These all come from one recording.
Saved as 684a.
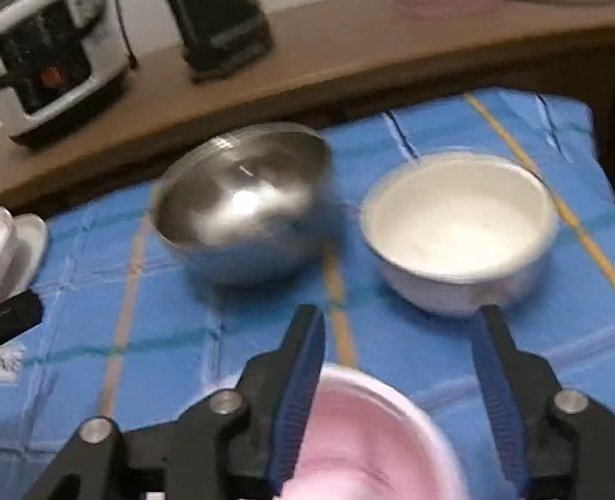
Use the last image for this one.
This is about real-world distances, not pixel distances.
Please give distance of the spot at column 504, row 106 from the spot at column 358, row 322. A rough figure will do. About 258 mm
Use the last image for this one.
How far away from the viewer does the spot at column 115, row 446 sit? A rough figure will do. About 74 mm
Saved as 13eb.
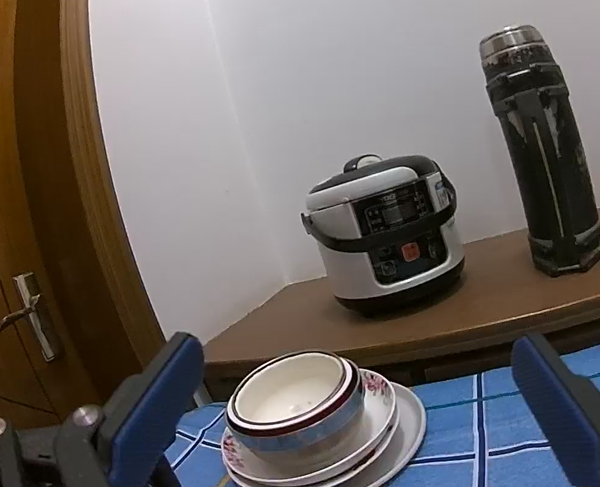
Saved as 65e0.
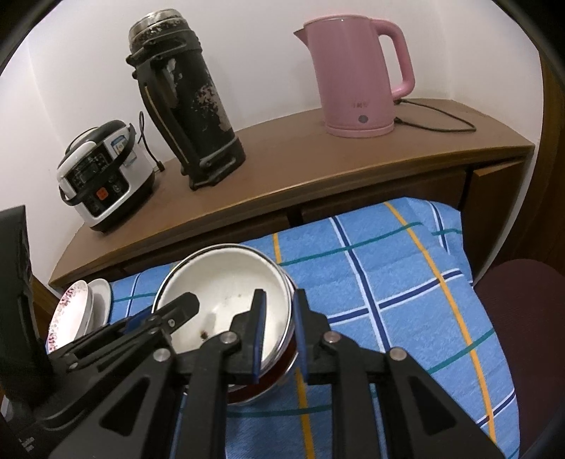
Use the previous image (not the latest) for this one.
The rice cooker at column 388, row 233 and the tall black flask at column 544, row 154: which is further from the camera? The rice cooker
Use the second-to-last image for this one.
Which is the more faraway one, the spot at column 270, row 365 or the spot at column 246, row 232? The spot at column 246, row 232
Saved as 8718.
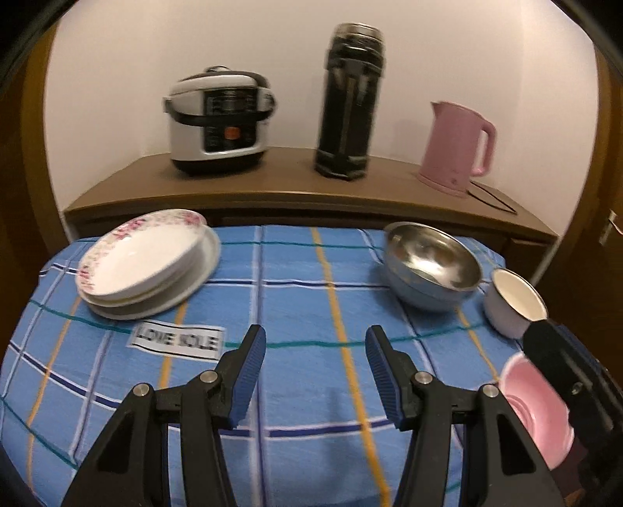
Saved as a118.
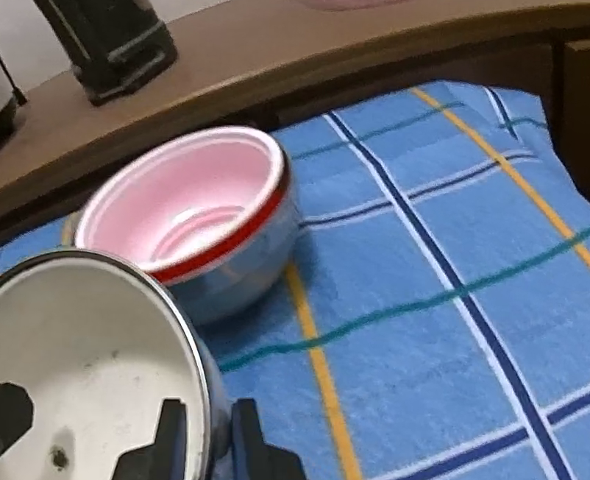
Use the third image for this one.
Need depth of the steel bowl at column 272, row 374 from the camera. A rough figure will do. About 111 mm
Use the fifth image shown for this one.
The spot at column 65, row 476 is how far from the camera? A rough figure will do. About 132 mm
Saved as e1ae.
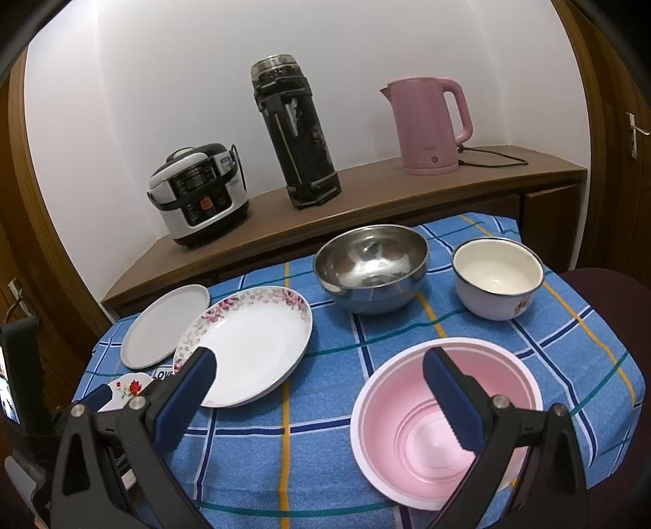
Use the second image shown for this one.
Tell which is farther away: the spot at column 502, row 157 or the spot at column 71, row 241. The spot at column 502, row 157
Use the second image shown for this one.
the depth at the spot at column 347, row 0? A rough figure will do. About 712 mm
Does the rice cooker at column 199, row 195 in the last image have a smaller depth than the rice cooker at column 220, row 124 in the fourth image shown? No
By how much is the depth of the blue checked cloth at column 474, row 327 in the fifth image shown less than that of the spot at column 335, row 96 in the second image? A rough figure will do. 578 mm
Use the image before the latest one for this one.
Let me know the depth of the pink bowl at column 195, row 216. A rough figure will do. About 273 mm
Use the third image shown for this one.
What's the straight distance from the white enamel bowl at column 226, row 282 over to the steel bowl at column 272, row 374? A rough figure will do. About 81 mm
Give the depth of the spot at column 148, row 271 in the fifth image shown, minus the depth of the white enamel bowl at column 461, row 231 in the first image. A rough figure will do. -85 mm
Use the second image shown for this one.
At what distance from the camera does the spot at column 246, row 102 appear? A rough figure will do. About 869 mm
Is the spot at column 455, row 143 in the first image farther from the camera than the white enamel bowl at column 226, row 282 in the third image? Yes
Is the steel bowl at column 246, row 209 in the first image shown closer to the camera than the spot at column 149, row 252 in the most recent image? Yes
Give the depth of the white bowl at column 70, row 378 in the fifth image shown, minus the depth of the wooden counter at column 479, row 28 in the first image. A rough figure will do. -269 mm
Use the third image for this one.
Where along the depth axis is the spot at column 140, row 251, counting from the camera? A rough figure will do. About 311 mm
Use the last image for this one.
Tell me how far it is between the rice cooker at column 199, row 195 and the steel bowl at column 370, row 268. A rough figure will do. About 369 mm
